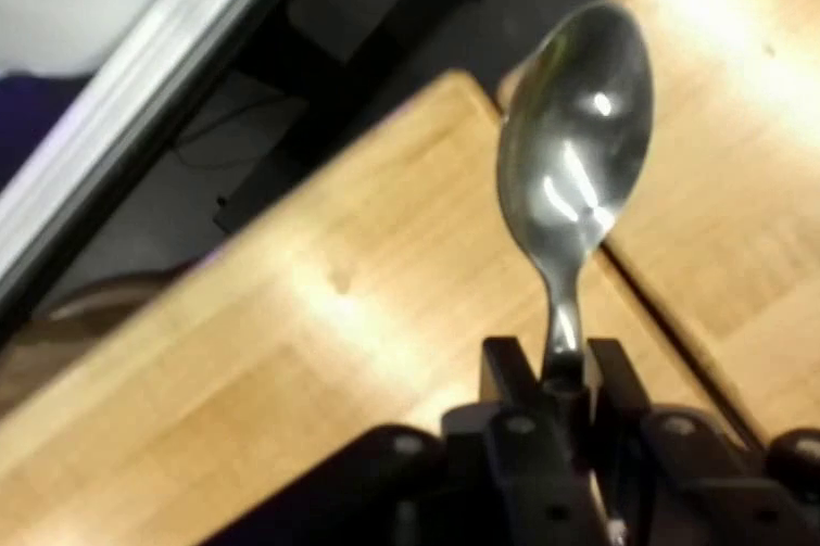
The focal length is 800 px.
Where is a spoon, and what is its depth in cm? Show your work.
Position in the image: (577, 137)
Opposite edges: (496, 156), (627, 200)
Span in the image = sqrt((627 - 496)^2 + (200 - 156)^2) = 138 px
Physical span: about 2.8 cm
Depth = focal length * physical span / span in the image = 800 * 2.8 / 138 = 16.2 cm
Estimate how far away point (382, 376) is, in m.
0.310
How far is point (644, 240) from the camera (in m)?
0.293
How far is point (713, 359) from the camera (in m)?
0.296
